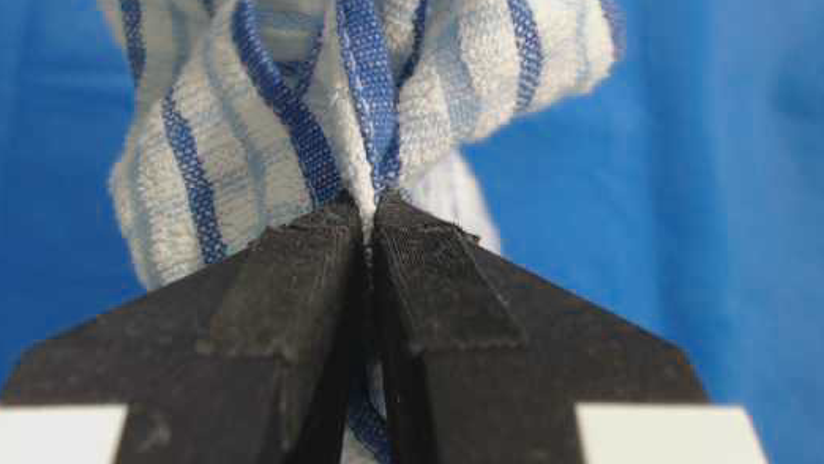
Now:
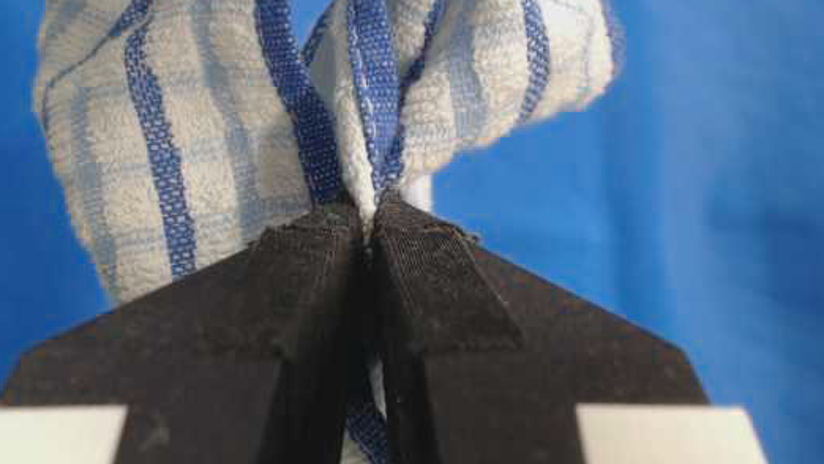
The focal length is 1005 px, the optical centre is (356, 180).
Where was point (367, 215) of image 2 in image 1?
moved
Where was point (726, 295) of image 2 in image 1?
[799, 178]
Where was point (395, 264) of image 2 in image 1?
on the gripper
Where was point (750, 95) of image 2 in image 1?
out of view
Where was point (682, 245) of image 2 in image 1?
[743, 113]
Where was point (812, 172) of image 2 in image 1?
out of view
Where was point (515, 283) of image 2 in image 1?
on the gripper
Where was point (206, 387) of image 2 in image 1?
on the gripper
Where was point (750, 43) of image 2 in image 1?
out of view
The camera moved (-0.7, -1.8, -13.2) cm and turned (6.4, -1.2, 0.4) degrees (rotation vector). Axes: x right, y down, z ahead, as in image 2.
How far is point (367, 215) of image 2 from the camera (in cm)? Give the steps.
Match in image 1: it moved, so can't triangulate
Depth by eye ≈ 15.0 cm
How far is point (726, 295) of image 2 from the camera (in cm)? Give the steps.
Match in image 1: (799, 178)
Lens distortion: small
Corrected for the turn = (799, 178) rotated by (-6.4, 1.2, -0.4) degrees = (827, 288)
Disparity in x = 827 - 726 = 101 px
Pixels from centre = 827 - 356 = 471 px
Depth = (focal length · move right - pixels from centre · move ahead) / disparity = (1005 · (-0.7) - 471 · (-13.2)) / 101 = (-703.5 - (-6217.2)) / 101 = 5513.7 / 101 = 54.6 cm
